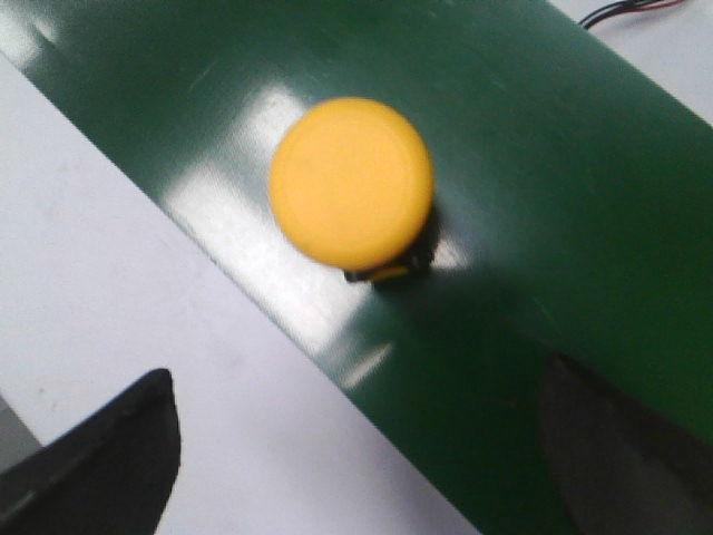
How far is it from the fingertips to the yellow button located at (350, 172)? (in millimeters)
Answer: 53
